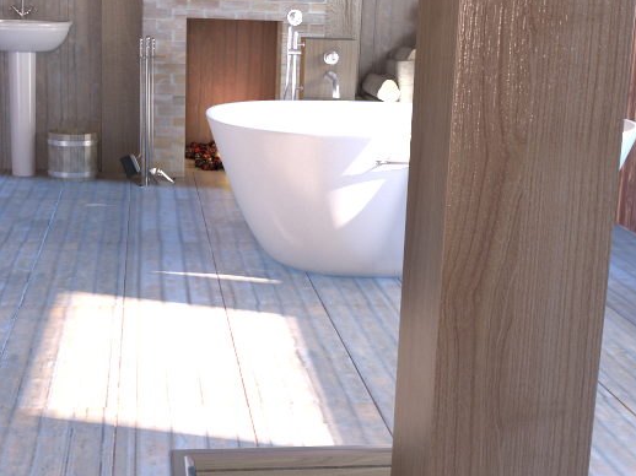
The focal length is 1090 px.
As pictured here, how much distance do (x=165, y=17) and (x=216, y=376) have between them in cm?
358

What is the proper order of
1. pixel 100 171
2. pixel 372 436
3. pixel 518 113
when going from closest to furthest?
pixel 518 113
pixel 372 436
pixel 100 171

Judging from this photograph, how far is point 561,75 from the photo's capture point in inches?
61.2

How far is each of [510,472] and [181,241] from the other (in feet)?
12.0

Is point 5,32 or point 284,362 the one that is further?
point 5,32

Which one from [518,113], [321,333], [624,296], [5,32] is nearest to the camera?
[518,113]

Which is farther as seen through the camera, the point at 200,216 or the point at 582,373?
the point at 200,216

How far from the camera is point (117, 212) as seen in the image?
5.74 m

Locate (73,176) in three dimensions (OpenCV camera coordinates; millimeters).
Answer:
(-1472, -373, 6501)

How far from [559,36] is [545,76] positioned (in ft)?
0.19

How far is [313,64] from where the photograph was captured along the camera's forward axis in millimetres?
5477

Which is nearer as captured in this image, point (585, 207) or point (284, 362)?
point (585, 207)

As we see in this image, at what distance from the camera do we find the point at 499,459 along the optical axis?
169 cm

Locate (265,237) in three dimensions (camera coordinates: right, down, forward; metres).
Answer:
(-0.23, 0.00, 4.71)

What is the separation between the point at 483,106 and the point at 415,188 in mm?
255

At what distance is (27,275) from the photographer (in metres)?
4.54

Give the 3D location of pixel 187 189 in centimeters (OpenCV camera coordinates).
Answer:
(-77, -29, 642)

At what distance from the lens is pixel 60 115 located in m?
6.81

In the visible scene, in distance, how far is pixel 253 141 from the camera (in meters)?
4.43

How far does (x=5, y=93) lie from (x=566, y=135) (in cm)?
569

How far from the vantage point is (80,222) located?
18.0 feet

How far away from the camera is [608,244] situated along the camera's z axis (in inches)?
64.1

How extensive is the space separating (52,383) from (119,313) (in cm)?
73
